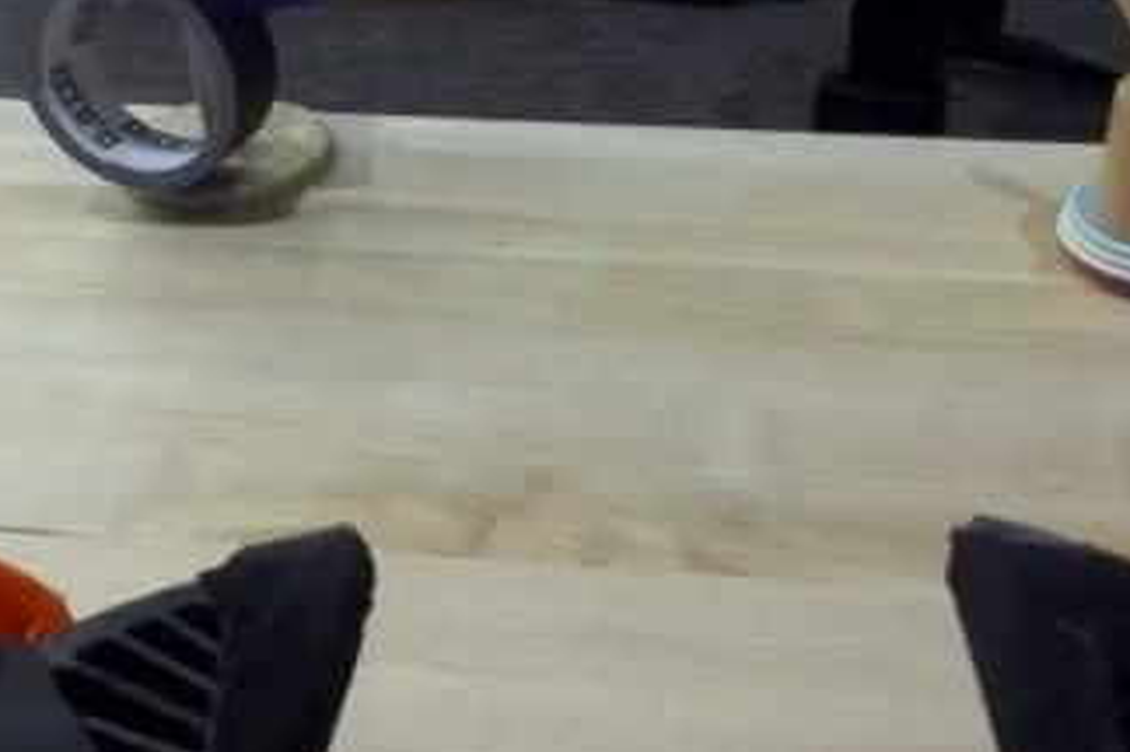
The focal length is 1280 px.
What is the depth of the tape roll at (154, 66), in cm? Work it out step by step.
Physical span ≈ 9.6 cm
Endpoints: (36, 66), (274, 66)
Span in the image = 274 − 36 = 238 px
Distance = focal length × physical span / span in the image = 1280 × 9.6 / 238 = 51.6 cm
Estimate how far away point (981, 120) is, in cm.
262.0
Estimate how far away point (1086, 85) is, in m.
2.758
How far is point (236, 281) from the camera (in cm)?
53.1
